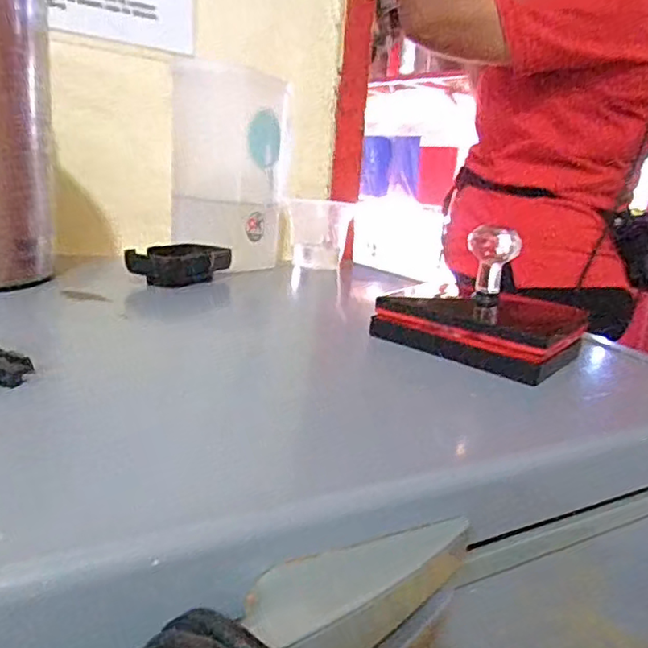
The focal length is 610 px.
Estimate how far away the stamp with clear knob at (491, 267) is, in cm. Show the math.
Endpoints: (513, 230), (481, 319)
Real size ≈ 6.5 cm
Size in the image = √((513 - 481)² + (319 - 230)²) = 95 px
Depth = focal length × real size / size in the image = 610 × 6.5 / 95 = 41.7 cm
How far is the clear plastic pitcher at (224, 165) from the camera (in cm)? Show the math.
Endpoints: (233, 65), (233, 271)
Real size ≈ 21.4 cm
Size in the image = 271 - 65 = 206 px
Depth = focal length × real size / size in the image = 610 × 21.4 / 206 = 63.4 cm
